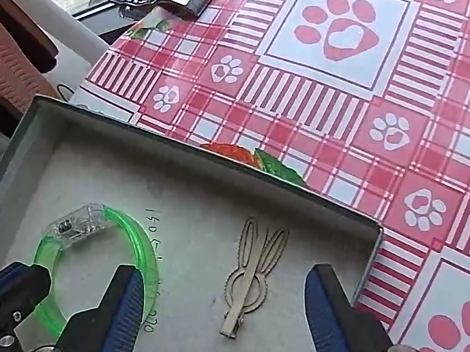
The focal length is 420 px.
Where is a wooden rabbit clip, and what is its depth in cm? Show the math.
Pixel: (246, 285)
Endpoints: (230, 337), (263, 237)
Span in the image = √((263 − 230)² + (337 − 237)²) = 105 px
Physical span ≈ 4.9 cm
Depth = focal length × physical span ÷ span in the image = 420 × 4.9 ÷ 105 = 19.6 cm
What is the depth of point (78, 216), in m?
0.22
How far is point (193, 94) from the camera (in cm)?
24.0
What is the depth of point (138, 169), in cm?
22.9
